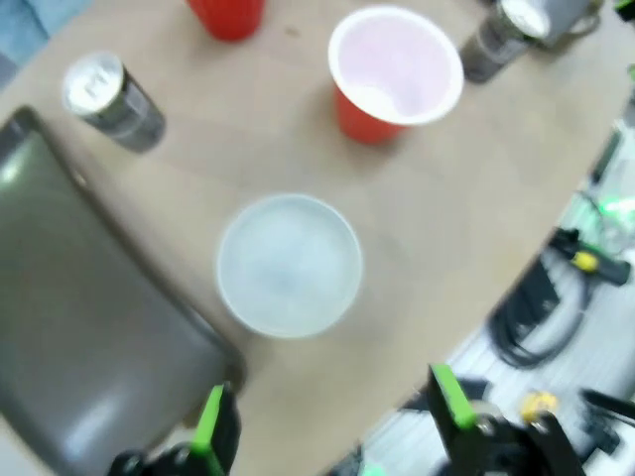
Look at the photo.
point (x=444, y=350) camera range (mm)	333
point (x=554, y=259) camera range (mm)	497
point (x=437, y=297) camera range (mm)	333
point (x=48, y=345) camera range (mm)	291
